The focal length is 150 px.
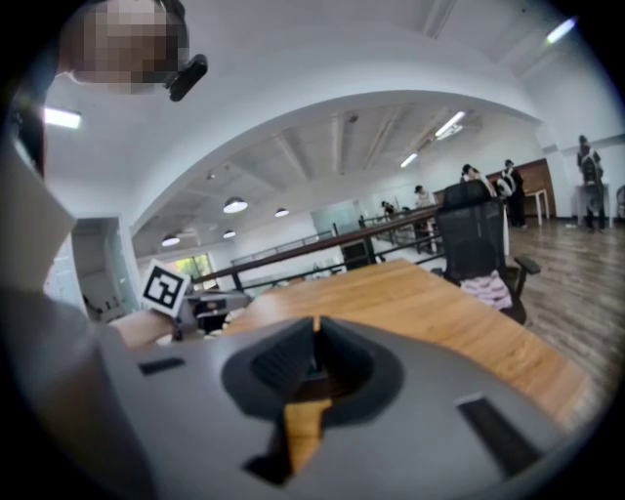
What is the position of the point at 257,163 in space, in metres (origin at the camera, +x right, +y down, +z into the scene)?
(-1.797, -2.445, 3.894)

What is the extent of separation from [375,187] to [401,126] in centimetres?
275.3

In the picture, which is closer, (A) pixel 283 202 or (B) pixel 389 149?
(B) pixel 389 149

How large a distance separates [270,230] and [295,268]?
1990 millimetres

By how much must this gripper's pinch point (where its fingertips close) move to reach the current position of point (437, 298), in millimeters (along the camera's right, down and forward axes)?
(403, 124, 284)

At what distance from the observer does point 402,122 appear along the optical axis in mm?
2962

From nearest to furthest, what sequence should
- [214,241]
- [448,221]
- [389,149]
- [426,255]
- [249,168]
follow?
1. [448,221]
2. [426,255]
3. [249,168]
4. [389,149]
5. [214,241]

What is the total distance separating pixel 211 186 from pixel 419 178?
8000 mm

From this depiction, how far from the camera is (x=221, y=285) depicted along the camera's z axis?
582.3 centimetres

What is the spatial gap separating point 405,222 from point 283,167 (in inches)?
187.72

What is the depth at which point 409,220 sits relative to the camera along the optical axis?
103.4cm

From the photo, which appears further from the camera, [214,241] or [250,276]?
[250,276]

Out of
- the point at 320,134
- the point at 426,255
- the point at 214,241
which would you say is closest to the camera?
the point at 426,255

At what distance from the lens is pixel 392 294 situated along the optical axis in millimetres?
521

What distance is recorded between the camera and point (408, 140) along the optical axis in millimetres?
3871

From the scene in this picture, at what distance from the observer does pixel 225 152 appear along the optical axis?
1.201 m

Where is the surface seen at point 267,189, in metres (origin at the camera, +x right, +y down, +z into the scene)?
(-2.095, -2.304, 5.741)

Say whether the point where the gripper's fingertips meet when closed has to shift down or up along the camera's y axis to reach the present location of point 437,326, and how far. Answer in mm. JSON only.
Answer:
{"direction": "down", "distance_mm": 159}

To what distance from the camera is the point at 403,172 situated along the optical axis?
213.90 inches

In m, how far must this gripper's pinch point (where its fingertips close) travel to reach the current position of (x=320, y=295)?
0.633

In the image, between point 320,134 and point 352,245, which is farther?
point 352,245

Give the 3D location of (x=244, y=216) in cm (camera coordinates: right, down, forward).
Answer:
(-345.5, -136.9, 649.7)

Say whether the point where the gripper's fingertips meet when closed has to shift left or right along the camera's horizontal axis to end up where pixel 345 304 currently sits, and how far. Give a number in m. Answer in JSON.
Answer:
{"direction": "right", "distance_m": 0.120}

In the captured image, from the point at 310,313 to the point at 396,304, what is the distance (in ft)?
1.091

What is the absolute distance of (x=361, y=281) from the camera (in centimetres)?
72.3

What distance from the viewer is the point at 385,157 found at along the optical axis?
5241 millimetres

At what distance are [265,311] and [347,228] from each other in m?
6.031
